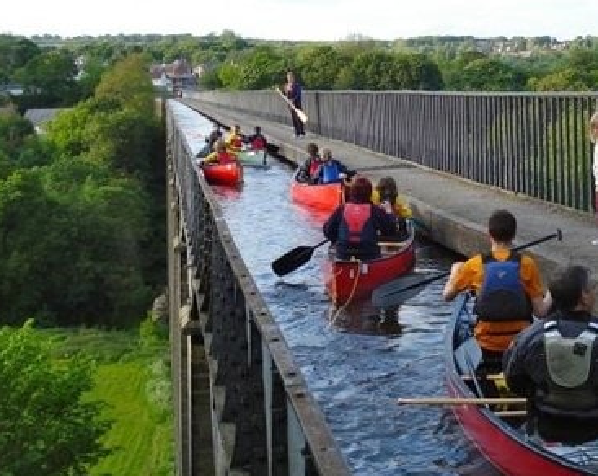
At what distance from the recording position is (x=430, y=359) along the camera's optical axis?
1008 centimetres

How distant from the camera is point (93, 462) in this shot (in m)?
29.3

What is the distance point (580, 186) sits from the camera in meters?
15.1

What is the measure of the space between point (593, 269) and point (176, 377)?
18.1 meters

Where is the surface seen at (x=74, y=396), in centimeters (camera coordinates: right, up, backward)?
(-515, -364, -3024)

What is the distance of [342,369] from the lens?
32.7ft

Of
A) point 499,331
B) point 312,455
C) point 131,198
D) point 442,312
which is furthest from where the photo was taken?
point 131,198

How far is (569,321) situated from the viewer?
6.41 m

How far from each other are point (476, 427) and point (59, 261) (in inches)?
2488

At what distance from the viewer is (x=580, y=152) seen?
1498 cm

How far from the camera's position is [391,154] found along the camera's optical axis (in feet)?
88.4

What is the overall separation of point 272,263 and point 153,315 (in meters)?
47.8

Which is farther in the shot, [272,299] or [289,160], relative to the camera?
[289,160]

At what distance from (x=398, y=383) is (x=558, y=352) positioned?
314 centimetres

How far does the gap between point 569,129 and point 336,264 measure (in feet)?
14.0

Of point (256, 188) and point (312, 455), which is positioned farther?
point (256, 188)

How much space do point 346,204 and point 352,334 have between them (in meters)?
2.41

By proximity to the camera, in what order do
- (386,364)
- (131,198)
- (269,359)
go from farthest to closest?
1. (131,198)
2. (386,364)
3. (269,359)

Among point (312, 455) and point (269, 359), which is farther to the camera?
point (269, 359)

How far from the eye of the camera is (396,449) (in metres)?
7.82

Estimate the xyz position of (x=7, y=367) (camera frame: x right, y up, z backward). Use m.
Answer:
(-6.41, -2.85, -29.11)

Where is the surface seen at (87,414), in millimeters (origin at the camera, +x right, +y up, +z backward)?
(-4839, -4047, -30168)

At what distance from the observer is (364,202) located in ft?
43.4
